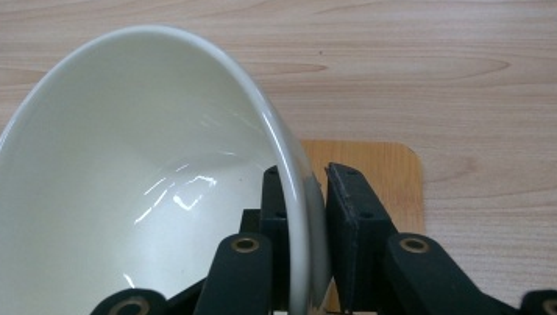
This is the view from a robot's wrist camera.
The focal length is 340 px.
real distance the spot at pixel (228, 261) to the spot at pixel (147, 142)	13 centimeters.
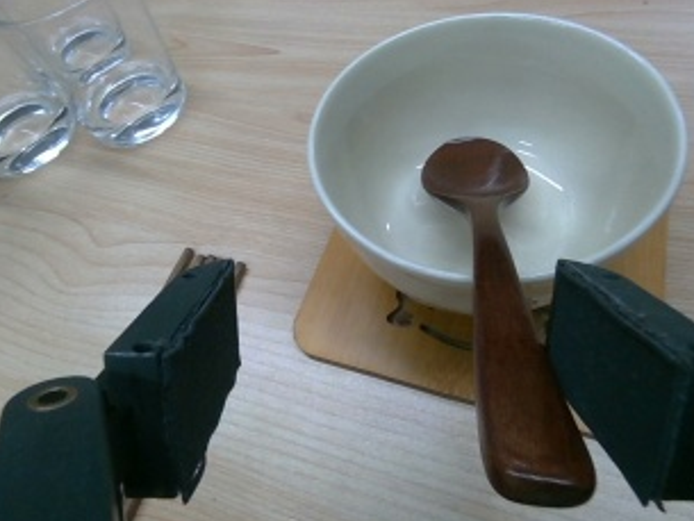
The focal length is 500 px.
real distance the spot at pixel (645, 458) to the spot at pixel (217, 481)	16 centimeters.
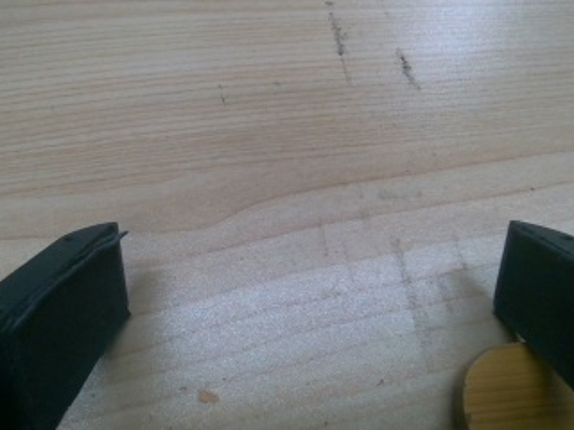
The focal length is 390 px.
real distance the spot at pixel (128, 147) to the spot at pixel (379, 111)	8 centimeters.
